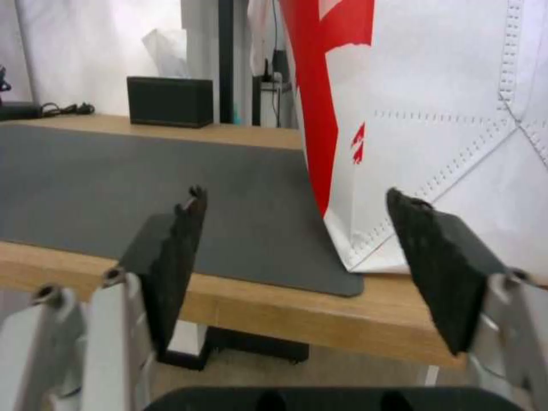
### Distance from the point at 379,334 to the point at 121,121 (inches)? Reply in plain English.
The distance from the point at 121,121 to the point at 379,334 is 32.9 in.

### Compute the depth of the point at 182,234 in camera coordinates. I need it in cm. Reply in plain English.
In camera coordinates, the point at 182,234 has a depth of 10.7 cm.

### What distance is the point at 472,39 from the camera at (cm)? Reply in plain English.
The depth of the point at 472,39 is 18.7 cm.

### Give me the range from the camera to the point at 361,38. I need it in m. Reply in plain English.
From the lens, the point at 361,38 is about 0.202 m away.

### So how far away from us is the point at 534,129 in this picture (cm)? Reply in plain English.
Relative to the camera, the point at 534,129 sits at a depth of 19.0 cm.

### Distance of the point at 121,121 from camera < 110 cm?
yes

